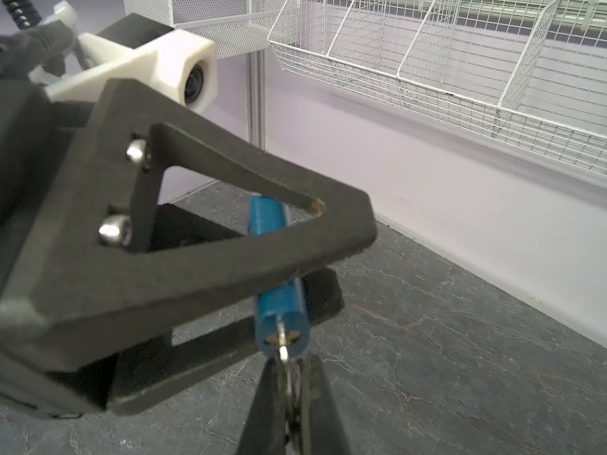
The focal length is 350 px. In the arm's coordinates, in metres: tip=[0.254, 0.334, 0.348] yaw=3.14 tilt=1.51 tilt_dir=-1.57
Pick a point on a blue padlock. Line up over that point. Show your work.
Blue padlock: at (279, 310)
Where the gripper would land: (285, 378)
Error right in the image ≈ -0.002 m
Error up in the image ≈ 0.006 m
Image right, in the arm's axes = (cos(yaw), sin(yaw)) = (cos(3.14), sin(3.14)) = (-1.000, 0.002)
Image up, in the arm's axes = (-sin(yaw), cos(yaw)) = (-0.002, -1.000)
Move = error right × image right + error up × image up = -0.002 × (-1.000, 0.002) + 0.006 × (-0.002, -1.000) = (0.002, -0.006) m
New position = tip + move = (0.254, 0.334) + (0.002, -0.006) = (0.256, 0.328) m
Distance to move = √(0.002² + (-0.006)²) = 0.006 m
Lined up already (within 0.02 m)? 0.006 < 0.02, so yes
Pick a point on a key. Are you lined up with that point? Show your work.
Key: at (282, 346)
Where the gripper would land: (285, 378)
Error right in the image ≈ -0.001 m
Error up in the image ≈ 0.002 m
Image right, in the arm's axes = (cos(yaw), sin(yaw)) = (cos(3.14), sin(3.14)) = (-1.000, 0.002)
Image up, in the arm's axes = (-sin(yaw), cos(yaw)) = (-0.002, -1.000)
Move = error right × image right + error up × image up = -0.001 × (-1.000, 0.002) + 0.002 × (-0.002, -1.000) = (0.001, -0.002) m
New position = tip + move = (0.254, 0.334) + (0.001, -0.002) = (0.255, 0.332) m
Distance to move = √(0.001² + (-0.002)²) = 0.002 m
Lined up (within 0.02 m)? 0.002 < 0.02, so yes
